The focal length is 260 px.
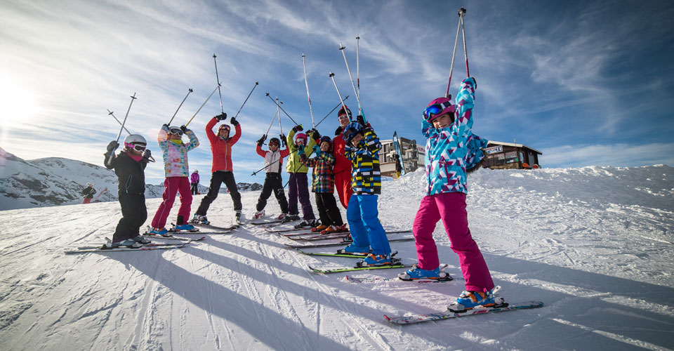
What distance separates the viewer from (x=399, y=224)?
5793 mm

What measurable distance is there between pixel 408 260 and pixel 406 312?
1451 millimetres

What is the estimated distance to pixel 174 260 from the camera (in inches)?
138

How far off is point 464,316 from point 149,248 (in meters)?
4.31

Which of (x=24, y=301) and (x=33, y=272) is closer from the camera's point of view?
(x=24, y=301)

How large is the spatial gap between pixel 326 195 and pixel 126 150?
3542 millimetres

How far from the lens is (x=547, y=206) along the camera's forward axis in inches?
264

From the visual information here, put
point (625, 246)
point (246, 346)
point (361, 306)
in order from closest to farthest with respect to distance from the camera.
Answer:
point (246, 346), point (361, 306), point (625, 246)

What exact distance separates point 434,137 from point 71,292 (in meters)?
3.83

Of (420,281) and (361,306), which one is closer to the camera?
(361,306)

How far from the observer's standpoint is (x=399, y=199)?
8.96 meters

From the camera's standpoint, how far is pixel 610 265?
312 centimetres

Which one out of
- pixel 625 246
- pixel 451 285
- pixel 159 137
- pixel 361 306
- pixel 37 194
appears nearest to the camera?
pixel 361 306

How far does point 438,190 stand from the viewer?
238 cm

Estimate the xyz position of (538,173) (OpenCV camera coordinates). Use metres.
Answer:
(7.90, -0.07, 10.21)

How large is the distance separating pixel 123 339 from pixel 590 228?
22.8ft

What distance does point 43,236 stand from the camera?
4934 mm

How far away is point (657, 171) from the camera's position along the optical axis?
8539mm

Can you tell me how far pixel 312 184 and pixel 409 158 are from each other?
761 inches

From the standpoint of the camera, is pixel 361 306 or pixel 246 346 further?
pixel 361 306

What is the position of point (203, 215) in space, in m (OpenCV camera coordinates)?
(-3.15, 0.94, 6.17)

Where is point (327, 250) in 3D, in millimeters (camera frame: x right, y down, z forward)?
(-150, 1181, 4109)

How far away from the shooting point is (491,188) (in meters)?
9.09
